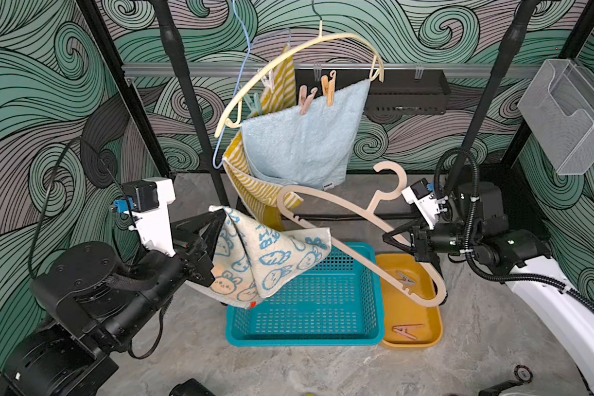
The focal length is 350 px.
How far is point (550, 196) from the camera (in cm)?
103.3
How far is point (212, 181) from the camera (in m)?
0.84
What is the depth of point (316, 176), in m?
0.86
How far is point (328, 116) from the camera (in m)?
0.72
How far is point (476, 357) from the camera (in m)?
0.84
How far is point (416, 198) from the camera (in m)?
0.66
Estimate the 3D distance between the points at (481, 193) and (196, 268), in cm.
44.8
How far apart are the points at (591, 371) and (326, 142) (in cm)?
57.7
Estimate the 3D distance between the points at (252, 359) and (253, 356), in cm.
0.7
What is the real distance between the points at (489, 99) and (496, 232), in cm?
25.6
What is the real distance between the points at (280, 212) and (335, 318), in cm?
31.4
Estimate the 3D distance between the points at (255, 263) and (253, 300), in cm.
13.7
